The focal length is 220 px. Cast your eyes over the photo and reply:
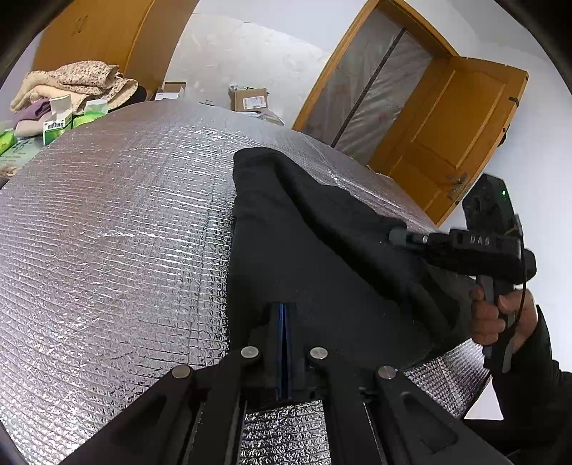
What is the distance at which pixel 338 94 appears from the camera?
4.463 ft

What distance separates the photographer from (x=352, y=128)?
157.8 centimetres

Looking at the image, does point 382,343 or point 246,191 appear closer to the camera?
point 382,343

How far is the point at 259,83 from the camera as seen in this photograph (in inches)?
42.67

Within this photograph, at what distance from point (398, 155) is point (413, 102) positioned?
1.862ft

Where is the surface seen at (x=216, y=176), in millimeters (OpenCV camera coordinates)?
(-74, -83, 226)

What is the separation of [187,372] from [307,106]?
60.43 inches

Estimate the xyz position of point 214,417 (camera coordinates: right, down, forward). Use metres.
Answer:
(-0.019, 0.045, 0.045)

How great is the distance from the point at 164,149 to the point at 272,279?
8.67 inches

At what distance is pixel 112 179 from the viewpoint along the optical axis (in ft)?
0.505

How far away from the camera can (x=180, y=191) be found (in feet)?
0.601

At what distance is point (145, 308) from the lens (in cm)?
10.2

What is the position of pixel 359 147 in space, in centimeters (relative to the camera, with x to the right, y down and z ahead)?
(67.2, -91.5, 170.3)

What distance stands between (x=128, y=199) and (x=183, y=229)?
0.202ft

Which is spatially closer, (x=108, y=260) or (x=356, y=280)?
(x=108, y=260)

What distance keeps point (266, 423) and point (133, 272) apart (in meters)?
0.115

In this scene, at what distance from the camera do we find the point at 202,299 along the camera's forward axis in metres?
0.124

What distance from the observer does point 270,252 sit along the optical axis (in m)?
0.146

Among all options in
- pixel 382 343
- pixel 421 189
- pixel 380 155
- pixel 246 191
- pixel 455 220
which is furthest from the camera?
pixel 380 155

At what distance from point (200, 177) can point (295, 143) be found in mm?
337

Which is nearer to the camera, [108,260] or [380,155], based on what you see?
[108,260]

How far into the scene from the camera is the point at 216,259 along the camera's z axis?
0.149m

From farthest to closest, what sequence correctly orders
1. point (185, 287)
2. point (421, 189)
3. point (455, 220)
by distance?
point (421, 189) > point (455, 220) > point (185, 287)
